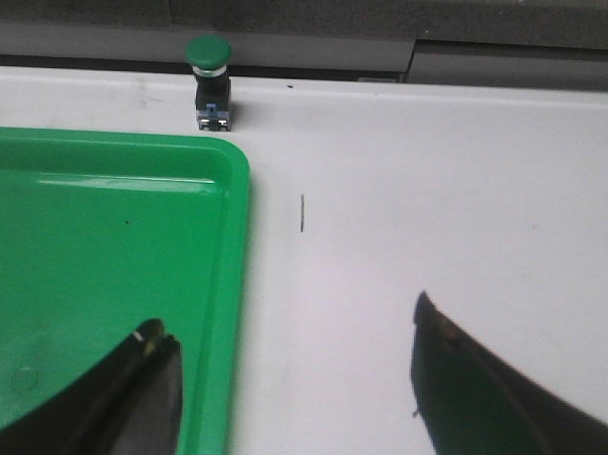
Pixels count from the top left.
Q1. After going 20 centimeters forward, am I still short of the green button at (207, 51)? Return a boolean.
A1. true

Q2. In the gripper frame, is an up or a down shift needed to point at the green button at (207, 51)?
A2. Shift up.

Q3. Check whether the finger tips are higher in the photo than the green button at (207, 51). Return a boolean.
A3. False.

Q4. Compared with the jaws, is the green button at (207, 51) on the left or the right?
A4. I'd say left.

